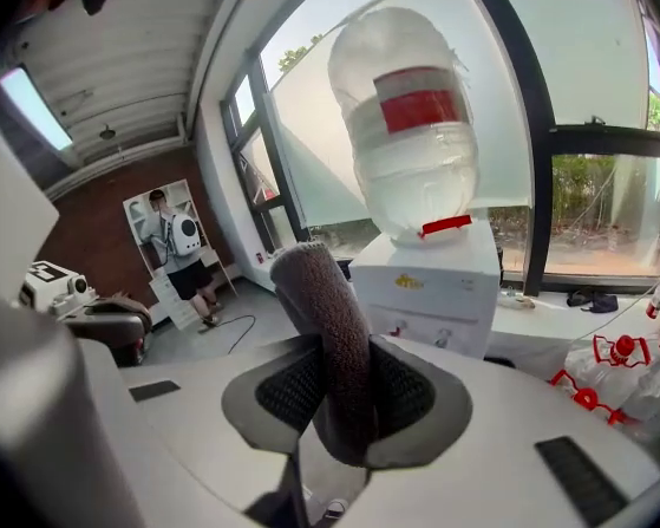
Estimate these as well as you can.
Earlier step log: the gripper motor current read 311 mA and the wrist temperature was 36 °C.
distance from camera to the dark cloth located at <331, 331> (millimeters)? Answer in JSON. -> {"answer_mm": 88}
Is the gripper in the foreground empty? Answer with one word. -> No
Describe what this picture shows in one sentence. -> A gripper holds a rolled brownish-grey cloth in a room with large windows, a water dispenser with a big clear jug on top, and a person standing in the background.
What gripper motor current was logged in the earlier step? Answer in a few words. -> 311 mA
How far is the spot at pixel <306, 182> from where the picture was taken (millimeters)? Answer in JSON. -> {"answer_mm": 1396}
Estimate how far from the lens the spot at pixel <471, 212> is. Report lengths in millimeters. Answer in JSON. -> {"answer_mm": 696}
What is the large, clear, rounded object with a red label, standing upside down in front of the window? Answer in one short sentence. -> It is a large water jug.
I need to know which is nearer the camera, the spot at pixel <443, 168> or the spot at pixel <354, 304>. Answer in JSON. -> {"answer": "spot at pixel <354, 304>"}
